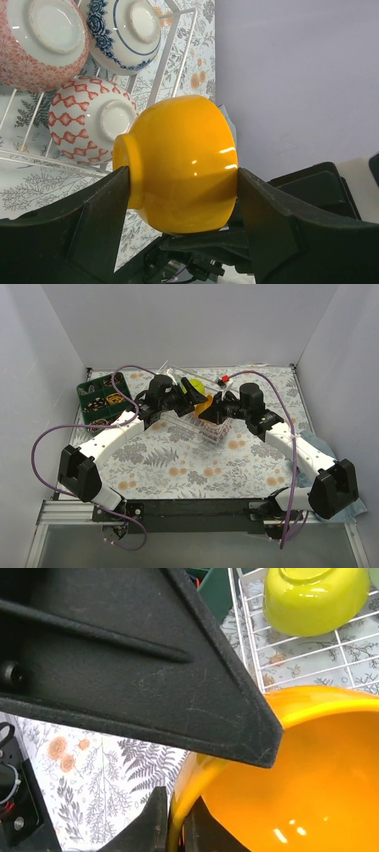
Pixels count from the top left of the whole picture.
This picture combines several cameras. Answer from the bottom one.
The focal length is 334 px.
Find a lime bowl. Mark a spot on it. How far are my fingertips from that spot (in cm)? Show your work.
Where the fingertips would meet: at (177, 794), depth ~ 14.9 cm
Lime bowl: at (312, 582), depth ~ 32.1 cm
Ahead = object depth - fingertip depth = 32.1 - 14.9 = 17.2 cm
Right of the fingertips ~ 12.9 cm
Down from the fingertips ~ -18.4 cm
Total distance = sqrt(ahead**2 + right**2 + down**2) = sqrt(17.2**2 + 12.9**2 + (-18.4)**2) = 28.3 cm
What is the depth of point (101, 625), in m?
0.086
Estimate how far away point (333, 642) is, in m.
0.393
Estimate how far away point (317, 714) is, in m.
0.099
